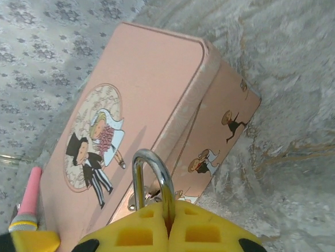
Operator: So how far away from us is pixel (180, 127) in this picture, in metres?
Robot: I'd estimate 0.158 metres.
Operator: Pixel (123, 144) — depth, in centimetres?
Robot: I'd say 18.5 centimetres.
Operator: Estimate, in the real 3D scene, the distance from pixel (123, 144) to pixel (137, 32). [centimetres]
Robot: 11.8 centimetres or so.
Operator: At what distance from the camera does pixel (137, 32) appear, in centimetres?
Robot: I'd estimate 22.8 centimetres.
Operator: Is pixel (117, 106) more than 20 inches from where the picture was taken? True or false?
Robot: False
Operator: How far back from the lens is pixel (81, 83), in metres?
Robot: Estimated at 0.602 metres.
